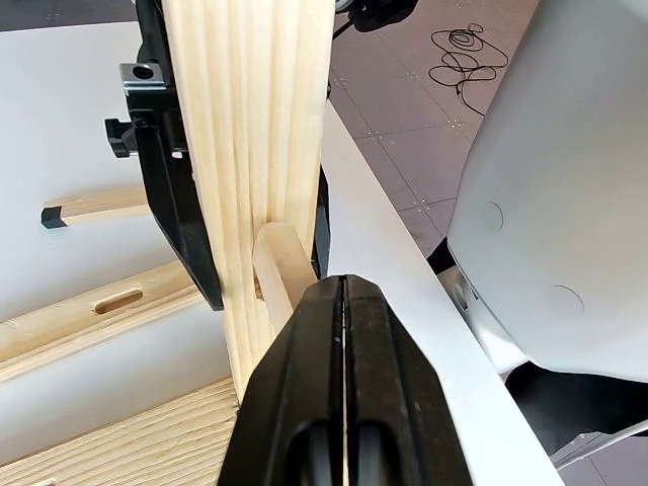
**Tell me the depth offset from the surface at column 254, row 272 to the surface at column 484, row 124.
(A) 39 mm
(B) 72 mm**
(B) 72 mm

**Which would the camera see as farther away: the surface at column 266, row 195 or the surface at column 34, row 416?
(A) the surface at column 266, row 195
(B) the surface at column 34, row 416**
(B) the surface at column 34, row 416

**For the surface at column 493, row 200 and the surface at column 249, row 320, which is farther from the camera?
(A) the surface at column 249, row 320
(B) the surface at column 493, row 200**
(B) the surface at column 493, row 200

